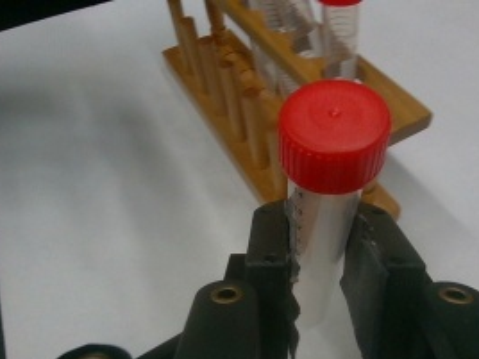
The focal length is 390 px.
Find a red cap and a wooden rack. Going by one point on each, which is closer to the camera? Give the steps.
Red cap: at (335, 120), depth ≈ 5.6 cm
Wooden rack: at (210, 63), depth ≈ 25.0 cm
Depths: 5.6 < 25.0
Answer: red cap
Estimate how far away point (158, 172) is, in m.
0.277
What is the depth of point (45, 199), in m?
0.266
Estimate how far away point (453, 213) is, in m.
0.244
